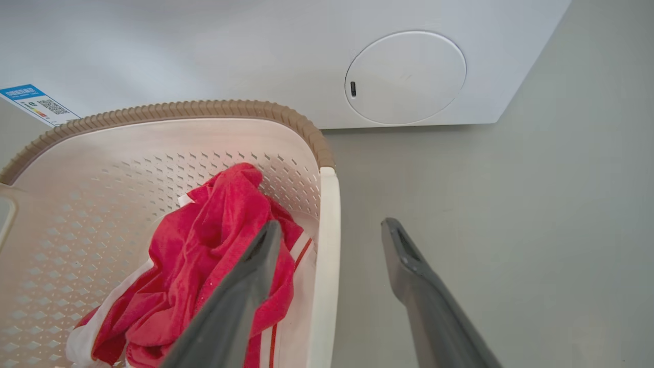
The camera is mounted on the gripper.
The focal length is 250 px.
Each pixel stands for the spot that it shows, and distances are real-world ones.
How far from the spot at pixel [414, 105] is the spot at pixel [524, 120]? Round it.
Answer: Roughly 19 centimeters
Is the spot at pixel [414, 105] or the spot at pixel [537, 159] the nearer one?
Answer: The spot at pixel [414, 105]
Need depth of the spot at pixel [385, 314] from the camera. Round it.
Answer: Roughly 26 centimeters
